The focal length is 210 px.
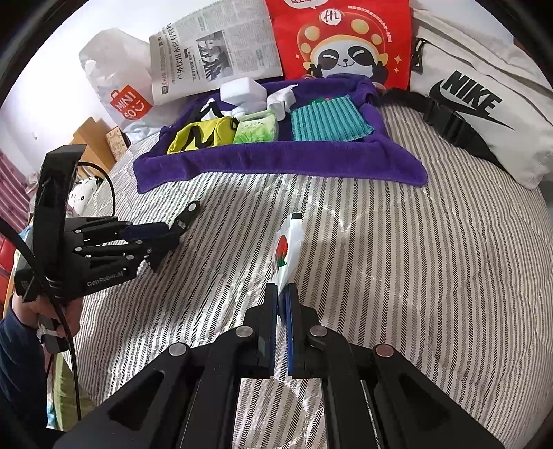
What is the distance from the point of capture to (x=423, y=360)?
0.11m

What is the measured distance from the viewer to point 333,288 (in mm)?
153

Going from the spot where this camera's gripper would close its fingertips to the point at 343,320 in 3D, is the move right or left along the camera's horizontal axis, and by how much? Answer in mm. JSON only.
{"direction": "right", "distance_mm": 44}

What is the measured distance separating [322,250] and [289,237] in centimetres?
6.5

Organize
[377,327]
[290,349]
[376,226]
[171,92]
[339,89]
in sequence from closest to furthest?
[290,349] < [377,327] < [376,226] < [339,89] < [171,92]

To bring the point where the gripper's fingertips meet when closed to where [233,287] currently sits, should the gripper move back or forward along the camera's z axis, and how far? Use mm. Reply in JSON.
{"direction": "forward", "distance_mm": 42}

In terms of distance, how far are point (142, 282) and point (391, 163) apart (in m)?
0.29

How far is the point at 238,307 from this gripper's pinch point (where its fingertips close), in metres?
0.05

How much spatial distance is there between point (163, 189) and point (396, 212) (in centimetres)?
29.6

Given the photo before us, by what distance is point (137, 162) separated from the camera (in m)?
0.27

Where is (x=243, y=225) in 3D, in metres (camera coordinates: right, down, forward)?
(-0.036, -0.010, 0.203)

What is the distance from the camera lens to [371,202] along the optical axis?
18.3 centimetres

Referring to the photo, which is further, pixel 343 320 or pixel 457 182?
pixel 457 182

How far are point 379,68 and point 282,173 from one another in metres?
0.26

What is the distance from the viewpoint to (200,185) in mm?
250

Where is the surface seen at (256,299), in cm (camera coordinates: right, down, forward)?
(-2.0, 5.1, 16.2)

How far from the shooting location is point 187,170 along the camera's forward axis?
9.90 inches

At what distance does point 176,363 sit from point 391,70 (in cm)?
42.5

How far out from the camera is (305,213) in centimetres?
19.5

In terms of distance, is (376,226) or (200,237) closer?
(376,226)

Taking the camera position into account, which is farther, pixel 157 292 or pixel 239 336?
pixel 157 292

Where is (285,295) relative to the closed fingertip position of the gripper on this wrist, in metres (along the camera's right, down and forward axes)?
(0.001, -0.005, -0.021)

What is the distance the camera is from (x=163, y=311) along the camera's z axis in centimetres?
17.1

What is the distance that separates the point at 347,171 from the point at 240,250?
130 millimetres

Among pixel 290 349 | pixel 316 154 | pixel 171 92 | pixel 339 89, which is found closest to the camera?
pixel 290 349

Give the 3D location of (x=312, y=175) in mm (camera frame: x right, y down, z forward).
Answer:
(34, -62, 215)

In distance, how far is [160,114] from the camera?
0.37 m
